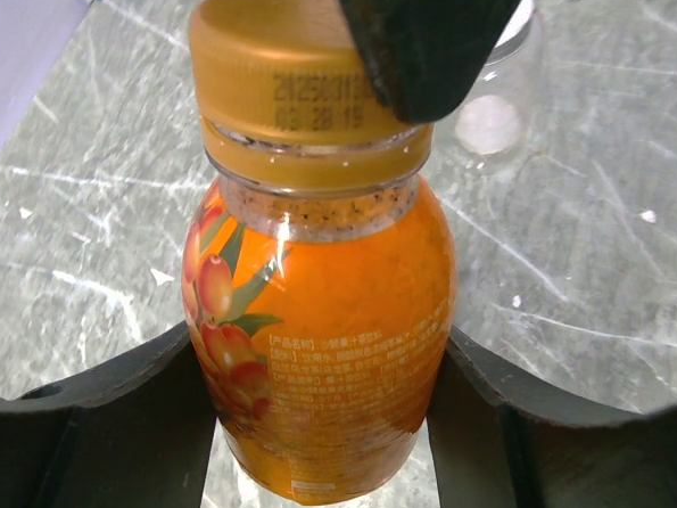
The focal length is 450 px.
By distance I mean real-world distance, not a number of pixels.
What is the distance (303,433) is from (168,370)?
0.03 meters

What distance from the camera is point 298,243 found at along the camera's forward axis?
0.241 feet

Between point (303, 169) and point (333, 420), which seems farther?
point (333, 420)

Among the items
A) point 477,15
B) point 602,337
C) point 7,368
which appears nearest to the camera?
point 477,15

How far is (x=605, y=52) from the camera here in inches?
13.63

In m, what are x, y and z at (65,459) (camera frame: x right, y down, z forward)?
(-0.037, 0.028, 0.060)

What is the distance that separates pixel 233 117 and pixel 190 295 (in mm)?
38

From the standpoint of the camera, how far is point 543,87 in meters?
0.35

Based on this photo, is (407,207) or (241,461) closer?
(407,207)

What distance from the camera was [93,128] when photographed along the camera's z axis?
479 millimetres

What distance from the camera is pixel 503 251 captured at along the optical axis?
0.32 m

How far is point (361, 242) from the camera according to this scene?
0.244 feet

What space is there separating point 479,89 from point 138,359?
0.25 m

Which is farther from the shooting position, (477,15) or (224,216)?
(224,216)

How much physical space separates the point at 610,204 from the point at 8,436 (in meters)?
0.35

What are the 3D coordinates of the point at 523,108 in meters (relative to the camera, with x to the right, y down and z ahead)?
(0.129, -0.101, 0.308)

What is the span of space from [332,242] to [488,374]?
0.04 m

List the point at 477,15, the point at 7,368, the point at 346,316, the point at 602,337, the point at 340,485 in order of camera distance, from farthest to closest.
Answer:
the point at 7,368 → the point at 602,337 → the point at 340,485 → the point at 346,316 → the point at 477,15

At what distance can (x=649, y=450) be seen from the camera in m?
0.04

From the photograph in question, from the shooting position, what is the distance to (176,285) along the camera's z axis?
1.276 feet

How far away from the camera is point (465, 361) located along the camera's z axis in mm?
95

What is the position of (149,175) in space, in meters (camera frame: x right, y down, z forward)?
(-0.184, -0.076, 0.436)
